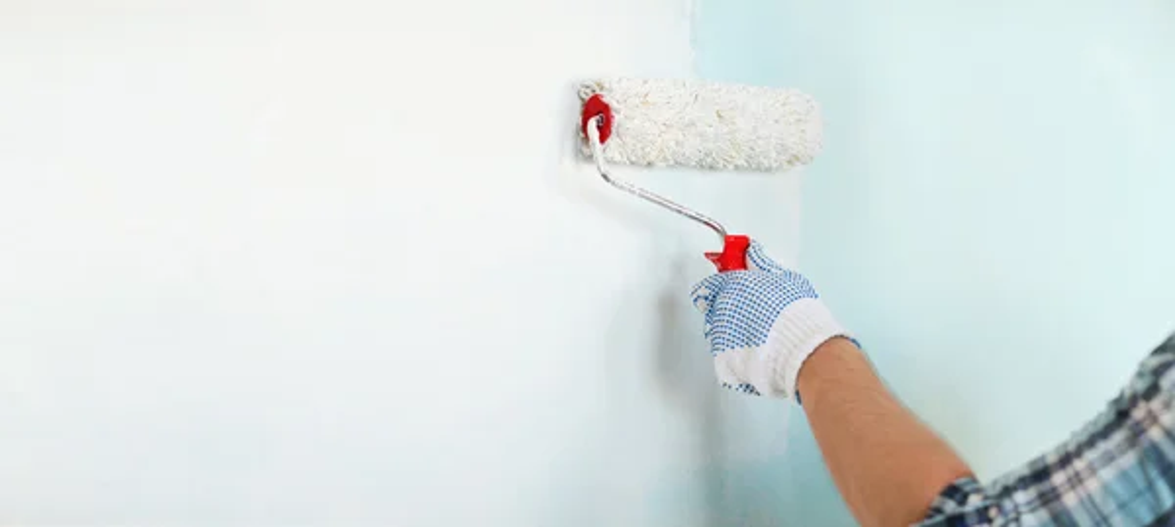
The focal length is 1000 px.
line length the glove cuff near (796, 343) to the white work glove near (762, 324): 30 millimetres
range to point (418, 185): 777 millimetres
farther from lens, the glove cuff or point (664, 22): point (664, 22)
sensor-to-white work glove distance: 761 millimetres
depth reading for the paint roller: 836 millimetres
